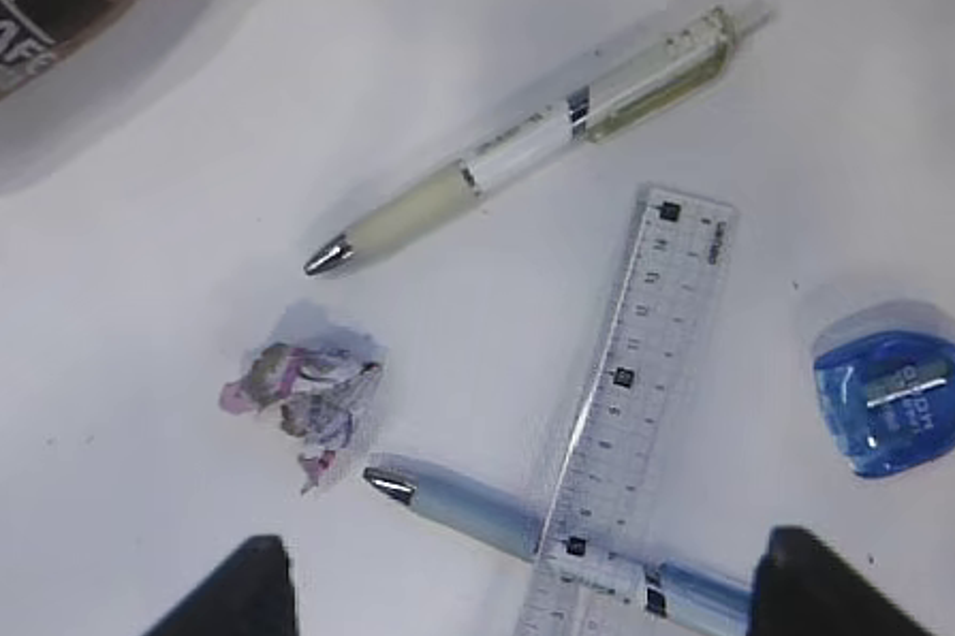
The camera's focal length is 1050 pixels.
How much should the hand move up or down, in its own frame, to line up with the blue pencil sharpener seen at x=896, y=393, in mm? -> It's 58 mm down.
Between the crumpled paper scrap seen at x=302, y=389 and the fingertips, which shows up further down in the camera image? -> In the camera image, the fingertips appear further down.
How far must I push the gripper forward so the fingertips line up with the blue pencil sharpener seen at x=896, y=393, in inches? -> I'd say 6.0 in.
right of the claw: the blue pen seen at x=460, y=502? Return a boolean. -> false
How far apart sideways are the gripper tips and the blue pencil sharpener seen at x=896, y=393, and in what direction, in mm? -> About 106 mm to the right.
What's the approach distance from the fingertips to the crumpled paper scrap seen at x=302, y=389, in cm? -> Around 15.9 cm to go.
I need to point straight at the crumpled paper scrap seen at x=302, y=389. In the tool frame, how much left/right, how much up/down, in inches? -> The gripper should go 2.2 in to the left and 2.3 in down.
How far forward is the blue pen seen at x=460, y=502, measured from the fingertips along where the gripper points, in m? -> Approximately 0.157 m.
